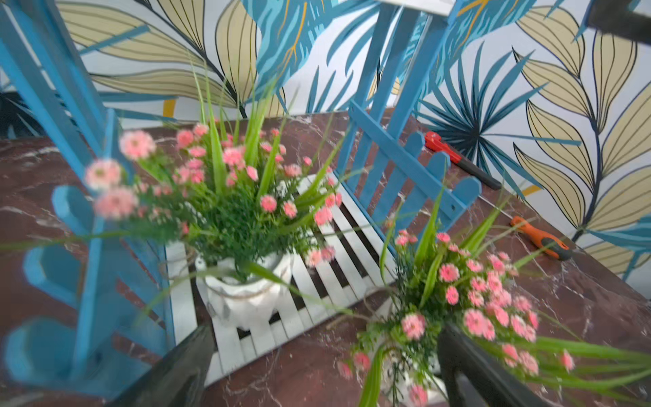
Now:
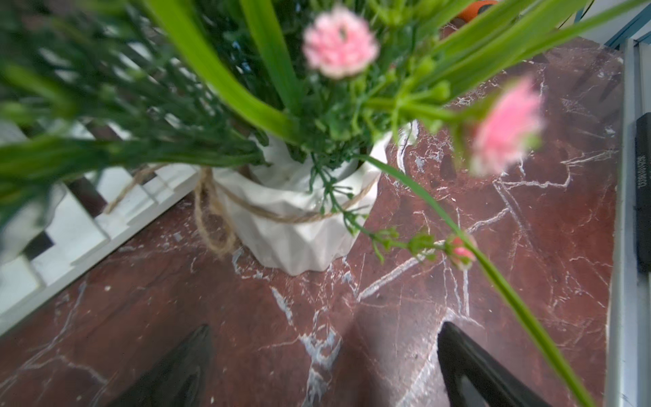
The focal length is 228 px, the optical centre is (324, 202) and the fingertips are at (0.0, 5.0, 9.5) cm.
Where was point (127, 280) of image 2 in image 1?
[301, 356]
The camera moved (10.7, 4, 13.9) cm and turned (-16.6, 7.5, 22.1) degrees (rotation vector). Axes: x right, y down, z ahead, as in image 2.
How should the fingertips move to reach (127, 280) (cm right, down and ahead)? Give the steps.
Match in image 1: (301, 356)
Lens distortion: small
With the camera's turn undone = (301, 356) rotated by (16.6, -7.5, -22.1) degrees = (317, 278)
Parallax in x = 317 − 127 = 190 px
Pixels from centre = 317 − 324 = -7 px
Depth = (focal length × move right − pixels from centre × move ahead) / parallax = (228 × 10.7 − (-7) × 13.9) / 190 = (2439.6 − (-97.3)) / 190 = 2536.9 / 190 = 13.4 cm
Right of the camera ≈ -11.6 cm
Down from the camera ≈ 4.3 cm
Offset = (right, down, depth) − fingertips = (-11.6, 4.3, 13.4) − (0.0, 5.0, 9.5) = (-11.6, -0.7, 3.9) cm
Between the fingers? no
